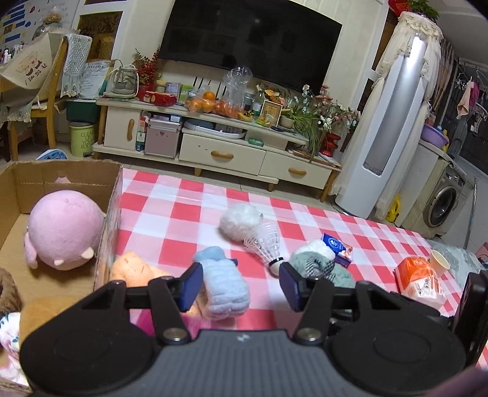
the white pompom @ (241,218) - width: 6.4 centimetres
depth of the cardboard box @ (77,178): 25.9 centimetres
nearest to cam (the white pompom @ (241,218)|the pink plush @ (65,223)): the pink plush
